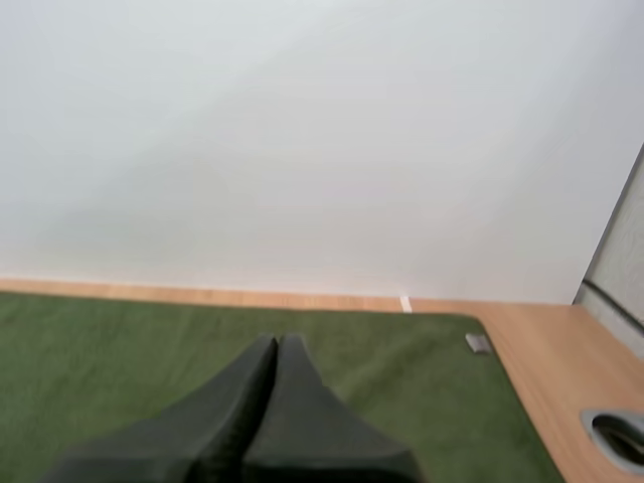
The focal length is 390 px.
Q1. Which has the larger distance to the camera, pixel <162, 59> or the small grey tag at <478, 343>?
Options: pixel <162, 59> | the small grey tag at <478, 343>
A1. the small grey tag at <478, 343>

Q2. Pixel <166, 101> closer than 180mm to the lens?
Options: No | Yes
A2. No

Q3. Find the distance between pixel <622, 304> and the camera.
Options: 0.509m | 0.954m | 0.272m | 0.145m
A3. 0.509m

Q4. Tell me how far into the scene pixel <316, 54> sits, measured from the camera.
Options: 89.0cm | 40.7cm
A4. 40.7cm

